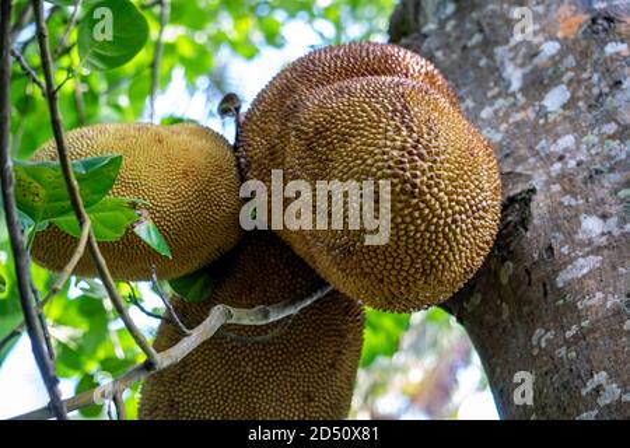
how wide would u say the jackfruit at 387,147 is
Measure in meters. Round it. 0.2
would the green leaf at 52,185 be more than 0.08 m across No
